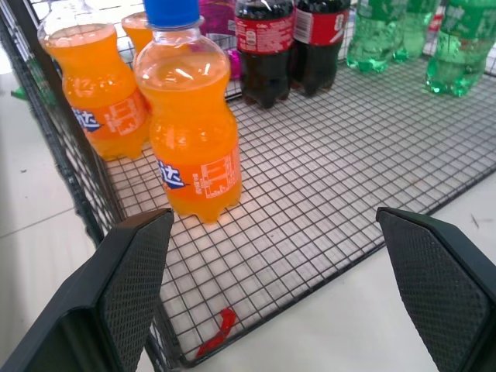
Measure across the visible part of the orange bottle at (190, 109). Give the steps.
True span: about 5.0 cm
Opposite edges: (151, 114), (227, 105)
Apparent span = sqrt((227 - 151)^2 + (114 - 105)^2) = 77 px
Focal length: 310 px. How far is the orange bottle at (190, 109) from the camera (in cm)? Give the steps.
Distance from the camera = focal length * true span / apparent span = 310 * 5.0 / 77 = 20.1 cm
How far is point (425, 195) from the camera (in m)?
0.26
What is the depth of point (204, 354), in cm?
18.0
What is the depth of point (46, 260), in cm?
23.2
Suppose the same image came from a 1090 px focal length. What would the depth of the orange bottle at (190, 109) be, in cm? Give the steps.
Distance from the camera = focal length * true span / apparent span = 1090 * 5.0 / 77 = 70.8 cm
